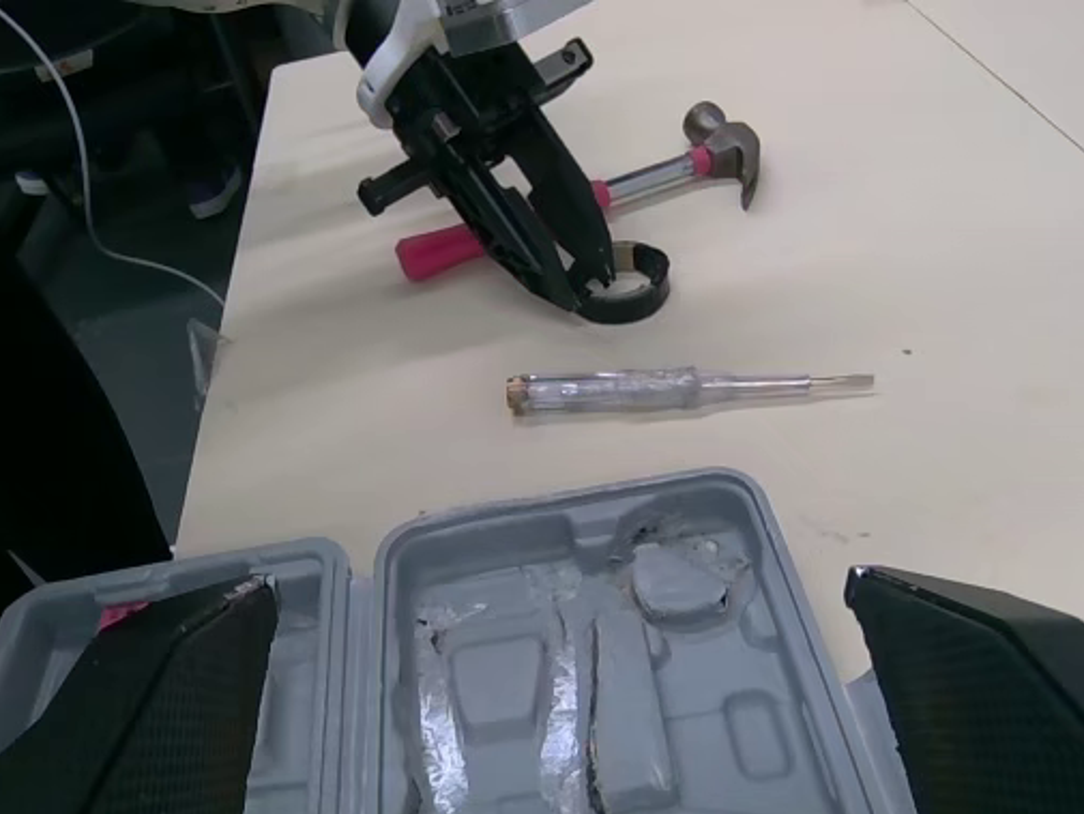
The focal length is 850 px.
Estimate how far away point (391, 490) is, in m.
0.306
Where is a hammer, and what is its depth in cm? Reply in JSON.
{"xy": [724, 151], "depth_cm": 38.5}
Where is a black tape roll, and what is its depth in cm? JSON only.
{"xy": [610, 310], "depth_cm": 34.1}
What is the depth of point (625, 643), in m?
0.234
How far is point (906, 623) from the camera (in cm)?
8.8
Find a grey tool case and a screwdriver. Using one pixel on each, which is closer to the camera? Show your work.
Grey tool case: pixel (572, 782), depth ≈ 21.4 cm
Screwdriver: pixel (638, 387), depth ≈ 30.6 cm
Depths: 21.4 < 30.6
Closer: grey tool case
